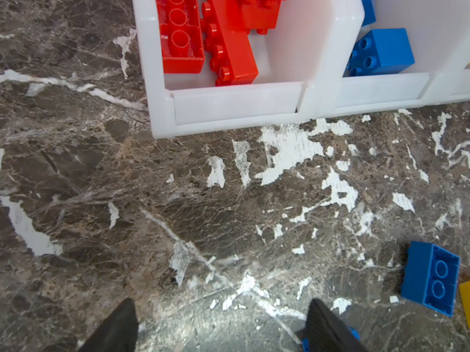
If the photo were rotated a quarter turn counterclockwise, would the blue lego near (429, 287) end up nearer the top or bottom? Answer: Top
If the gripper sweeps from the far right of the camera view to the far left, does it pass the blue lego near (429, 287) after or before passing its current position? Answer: Before
